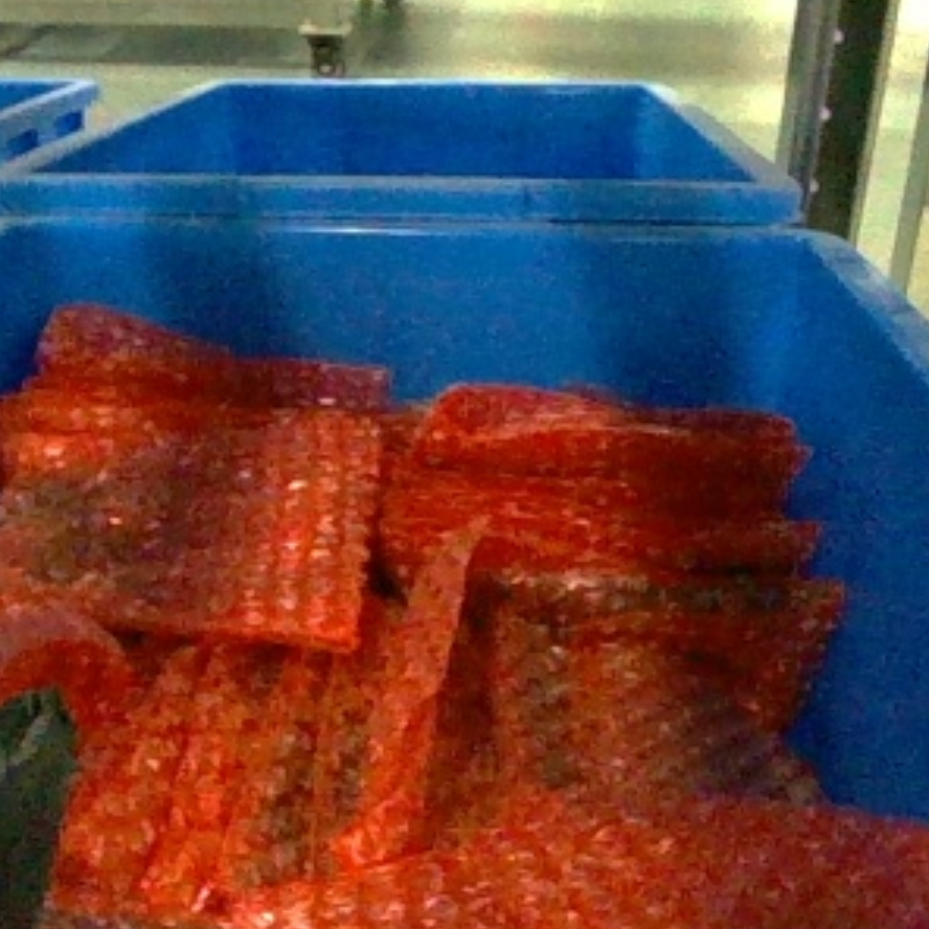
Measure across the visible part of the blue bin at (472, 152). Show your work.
Physical span ≈ 35.6 cm
Opposite edges: (39, 152), (754, 152)
Apparent span = 754 − 39 = 715 px
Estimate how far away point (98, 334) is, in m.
0.491
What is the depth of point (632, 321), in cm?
52.7
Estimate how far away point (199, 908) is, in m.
0.271
